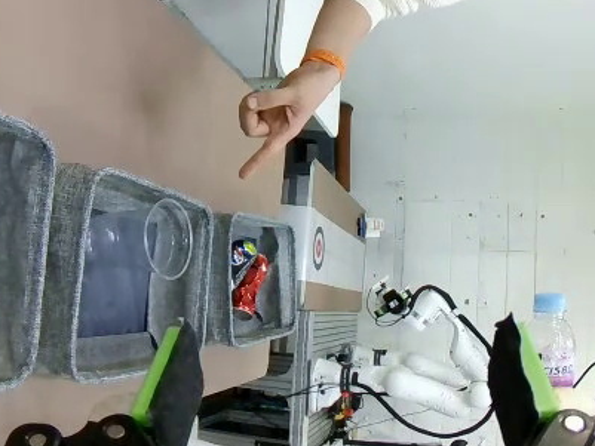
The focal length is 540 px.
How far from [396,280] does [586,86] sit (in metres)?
1.769

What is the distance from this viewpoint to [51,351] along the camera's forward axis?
1.600 ft

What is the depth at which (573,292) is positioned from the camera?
126.06 inches

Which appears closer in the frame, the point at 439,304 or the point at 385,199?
the point at 439,304

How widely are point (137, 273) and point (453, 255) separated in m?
3.043

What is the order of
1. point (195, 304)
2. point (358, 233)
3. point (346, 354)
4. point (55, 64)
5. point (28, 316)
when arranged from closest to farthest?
1. point (28, 316)
2. point (55, 64)
3. point (195, 304)
4. point (346, 354)
5. point (358, 233)

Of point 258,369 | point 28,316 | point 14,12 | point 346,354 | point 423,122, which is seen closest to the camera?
point 28,316

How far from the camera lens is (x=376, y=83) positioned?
10.954 ft

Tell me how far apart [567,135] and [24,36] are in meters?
3.569

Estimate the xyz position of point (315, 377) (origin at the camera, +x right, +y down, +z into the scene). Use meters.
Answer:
(0.066, 0.593, 2.015)

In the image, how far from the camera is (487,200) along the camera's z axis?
345.3 centimetres

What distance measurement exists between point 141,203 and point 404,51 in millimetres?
2502

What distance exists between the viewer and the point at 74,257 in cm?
48.9

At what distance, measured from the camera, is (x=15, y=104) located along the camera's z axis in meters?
0.490

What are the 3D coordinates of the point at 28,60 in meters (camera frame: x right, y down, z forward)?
(-0.284, -0.167, 0.500)

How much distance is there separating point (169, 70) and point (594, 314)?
3293 millimetres

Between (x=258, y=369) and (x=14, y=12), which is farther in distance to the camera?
(x=258, y=369)

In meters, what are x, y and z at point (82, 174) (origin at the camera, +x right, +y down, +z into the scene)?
(-0.214, -0.047, 0.507)

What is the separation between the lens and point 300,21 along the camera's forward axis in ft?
4.515

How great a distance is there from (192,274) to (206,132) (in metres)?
0.264

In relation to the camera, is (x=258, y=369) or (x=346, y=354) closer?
(x=258, y=369)

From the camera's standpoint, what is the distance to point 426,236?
355.2cm

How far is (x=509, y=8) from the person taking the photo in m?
2.285
